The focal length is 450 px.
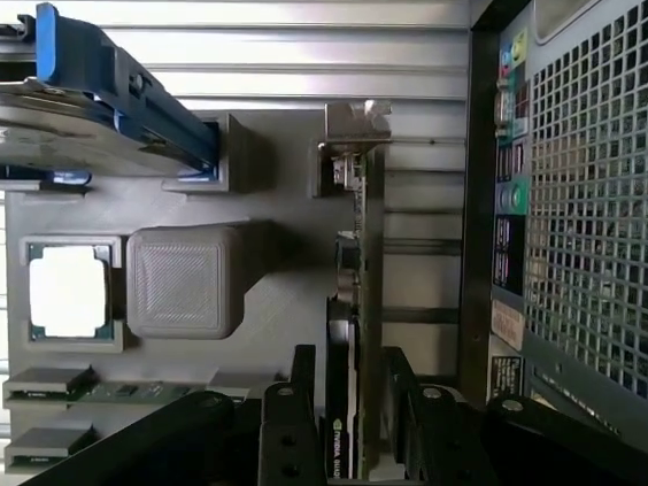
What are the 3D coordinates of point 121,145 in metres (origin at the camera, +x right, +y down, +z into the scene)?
(-0.072, -0.035, 0.157)

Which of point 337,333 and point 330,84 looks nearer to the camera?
point 337,333

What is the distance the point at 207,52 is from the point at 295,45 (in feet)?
0.169

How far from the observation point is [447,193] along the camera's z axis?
10.20 inches

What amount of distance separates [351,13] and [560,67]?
0.125m

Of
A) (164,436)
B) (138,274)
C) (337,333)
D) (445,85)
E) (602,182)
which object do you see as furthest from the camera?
(445,85)

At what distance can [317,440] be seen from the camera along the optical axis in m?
0.086

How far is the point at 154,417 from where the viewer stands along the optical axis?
9.5 centimetres

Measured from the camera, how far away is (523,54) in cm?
20.7

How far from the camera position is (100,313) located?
0.245 metres

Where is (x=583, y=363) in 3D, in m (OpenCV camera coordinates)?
(0.088, 0.041, 0.156)

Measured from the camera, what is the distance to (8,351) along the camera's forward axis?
26.2 centimetres

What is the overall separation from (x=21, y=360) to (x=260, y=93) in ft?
0.690

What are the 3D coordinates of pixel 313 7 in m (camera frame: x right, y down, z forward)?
(-0.006, -0.134, 0.254)

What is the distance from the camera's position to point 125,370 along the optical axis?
0.260 metres

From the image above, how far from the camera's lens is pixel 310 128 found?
0.253 meters

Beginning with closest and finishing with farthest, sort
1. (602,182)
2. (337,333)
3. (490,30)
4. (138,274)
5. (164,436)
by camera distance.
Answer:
(164,436) < (138,274) < (602,182) < (337,333) < (490,30)

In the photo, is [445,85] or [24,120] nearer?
[24,120]

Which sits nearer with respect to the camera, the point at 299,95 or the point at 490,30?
the point at 490,30

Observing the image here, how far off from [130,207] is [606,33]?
0.772ft

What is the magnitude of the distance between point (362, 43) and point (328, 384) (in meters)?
0.186

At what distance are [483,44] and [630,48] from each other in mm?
111

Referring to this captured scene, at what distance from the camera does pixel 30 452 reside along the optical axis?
0.788 feet
